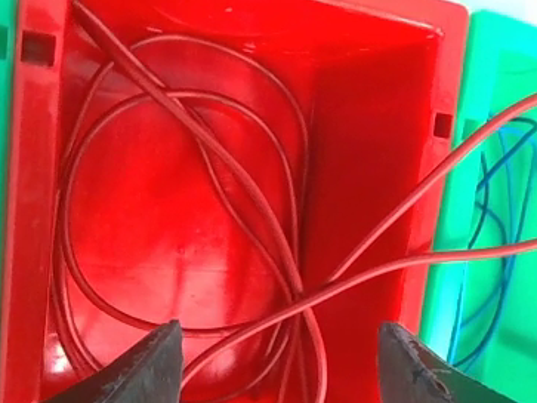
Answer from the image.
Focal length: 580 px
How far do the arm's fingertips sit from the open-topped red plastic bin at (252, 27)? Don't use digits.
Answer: ten centimetres
